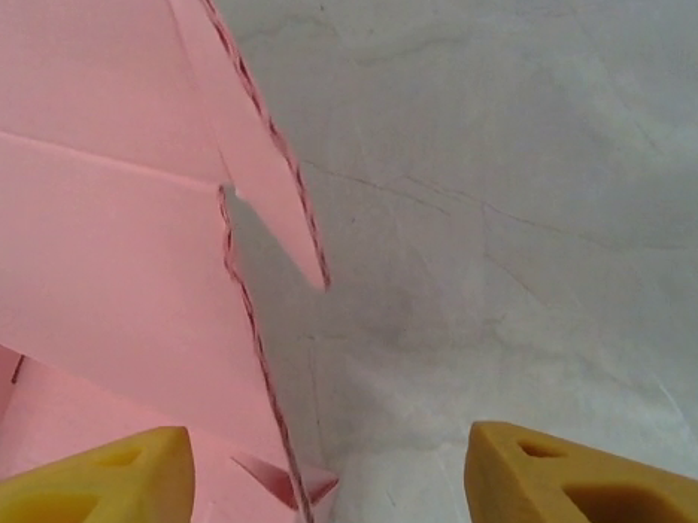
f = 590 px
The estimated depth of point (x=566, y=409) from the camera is 0.187 m.
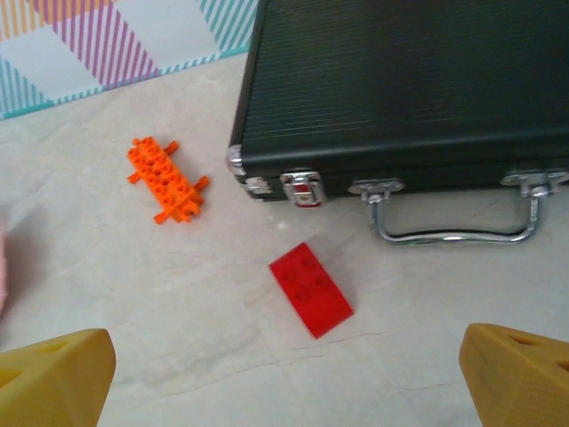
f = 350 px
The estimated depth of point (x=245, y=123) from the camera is 0.248 m.
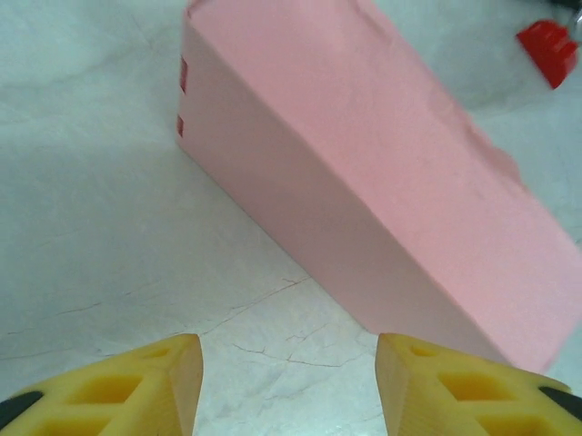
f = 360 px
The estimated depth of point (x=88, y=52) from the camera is 0.181 m.
